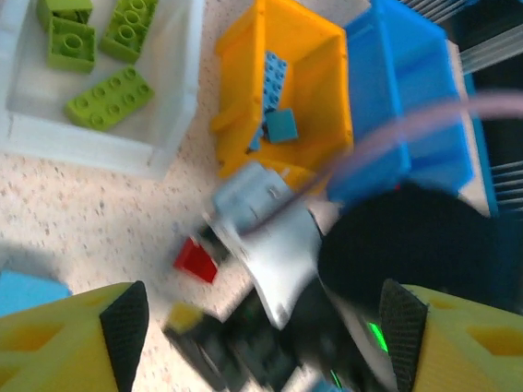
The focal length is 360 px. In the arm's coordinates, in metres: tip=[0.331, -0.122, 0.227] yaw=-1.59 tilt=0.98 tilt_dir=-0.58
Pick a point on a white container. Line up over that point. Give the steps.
White container: at (95, 60)
Going straight down, the gripper lands at: (79, 289)
Error right in the picture: about -0.019 m, after correcting for the viewing angle (in raw pixels, the point is right of the landing spot)
Error up in the picture: about 0.170 m
Picture right, in the arm's axes = (cos(yaw), sin(yaw)) = (cos(-1.59), sin(-1.59)) = (-0.019, -1.000)
Picture up, in the arm's axes = (-sin(yaw), cos(yaw)) = (1.000, -0.019)
Move = error right * picture right + error up * picture up = -0.019 * (-0.019, -1.000) + 0.170 * (1.000, -0.019) = (0.170, 0.016) m
Goal = tip + move = (0.331, -0.122) + (0.170, 0.016) = (0.501, -0.106) m
Length of the move = sqrt(0.170^2 + 0.016^2) = 0.171 m
Lined up already (within 0.02 m)? 0.171 >= 0.02, so no
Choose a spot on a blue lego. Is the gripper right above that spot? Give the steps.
Blue lego: at (16, 295)
Going straight down, the gripper lands at: (79, 289)
Error right in the picture: about -0.041 m
Error up in the picture: about -0.003 m
Picture right, in the arm's axes = (cos(yaw), sin(yaw)) = (cos(-1.59), sin(-1.59)) = (-0.019, -1.000)
Picture up, in the arm's axes = (-sin(yaw), cos(yaw)) = (1.000, -0.019)
Move = error right * picture right + error up * picture up = -0.041 * (-0.019, -1.000) + (-0.003) * (1.000, -0.019) = (-0.002, 0.041) m
Goal = tip + move = (0.331, -0.122) + (-0.002, 0.041) = (0.329, -0.081) m
Length of the move = sqrt((-0.002)^2 + 0.041^2) = 0.041 m
Lined up (within 0.02 m)? 0.041 >= 0.02, so no
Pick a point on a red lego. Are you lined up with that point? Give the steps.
Red lego: at (196, 260)
Going straight down, the gripper lands at: (79, 289)
Error right in the picture: about 0.080 m
Error up in the picture: about 0.024 m
Picture right, in the arm's axes = (cos(yaw), sin(yaw)) = (cos(-1.59), sin(-1.59)) = (-0.019, -1.000)
Picture up, in the arm's axes = (-sin(yaw), cos(yaw)) = (1.000, -0.019)
Move = error right * picture right + error up * picture up = 0.080 * (-0.019, -1.000) + 0.024 * (1.000, -0.019) = (0.022, -0.080) m
Goal = tip + move = (0.331, -0.122) + (0.022, -0.080) = (0.353, -0.202) m
Length of the move = sqrt(0.022^2 + (-0.080)^2) = 0.083 m
Lined up (within 0.02 m)? 0.083 >= 0.02, so no
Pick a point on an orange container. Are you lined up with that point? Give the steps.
Orange container: at (283, 88)
Going straight down, the gripper lands at: (79, 289)
Error right in the picture: about 0.185 m
Error up in the picture: about 0.225 m
Picture right, in the arm's axes = (cos(yaw), sin(yaw)) = (cos(-1.59), sin(-1.59)) = (-0.019, -1.000)
Picture up, in the arm's axes = (-sin(yaw), cos(yaw)) = (1.000, -0.019)
Move = error right * picture right + error up * picture up = 0.185 * (-0.019, -1.000) + 0.225 * (1.000, -0.019) = (0.221, -0.189) m
Goal = tip + move = (0.331, -0.122) + (0.221, -0.189) = (0.552, -0.311) m
Length of the move = sqrt(0.221^2 + (-0.189)^2) = 0.291 m
Lined up (within 0.02 m)? 0.291 >= 0.02, so no
